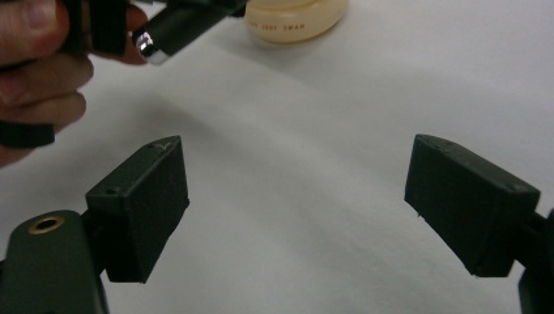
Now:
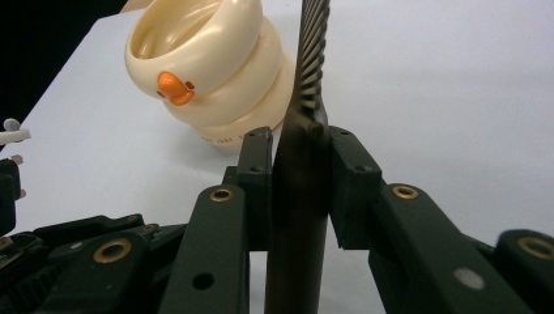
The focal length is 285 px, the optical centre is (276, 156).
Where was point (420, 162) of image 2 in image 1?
[432, 86]
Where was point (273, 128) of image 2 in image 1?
[312, 38]
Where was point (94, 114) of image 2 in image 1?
out of view
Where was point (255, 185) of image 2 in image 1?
on the gripper
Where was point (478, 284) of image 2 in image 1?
on the gripper
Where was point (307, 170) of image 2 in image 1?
moved
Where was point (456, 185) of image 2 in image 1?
[457, 106]
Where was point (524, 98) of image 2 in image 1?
[536, 61]
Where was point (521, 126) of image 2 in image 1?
[526, 78]
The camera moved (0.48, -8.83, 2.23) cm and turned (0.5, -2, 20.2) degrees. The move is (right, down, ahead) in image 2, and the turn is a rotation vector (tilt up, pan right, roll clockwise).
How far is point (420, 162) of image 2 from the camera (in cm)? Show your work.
Same point in image 1: (432, 86)
Lens distortion: small
Without the rotation = (432, 86) rotated by (-0.5, 2, -20.2) degrees = (410, 35)
Disparity in y = 35 - 162 = -127 px
Pixels from centre = 35 - 156 = -121 px
Depth = (focal length * move down - pixels from centre * move ahead) / disparity = (285 * (-8.83) - (-121) * 2.23) / (-127) = (-2516.55 - (-269.83)) / (-127) = -2246.72 / (-127) = 17.7 cm
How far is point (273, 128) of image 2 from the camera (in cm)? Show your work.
Same point in image 1: (312, 38)
Lens distortion: small
Without the rotation = (312, 38) rotated by (-0.5, 2, -20.2) degrees = (279, 34)
Disparity in y = 34 - 128 = -94 px
Pixels from centre = 34 - 156 = -122 px
Depth = (focal length * move down - pixels from centre * move ahead) / disparity = (285 * (-8.83) - (-122) * 2.23) / (-94) = (-2516.55 - (-272.06)) / (-94) = -2244.49 / (-94) = 23.9 cm
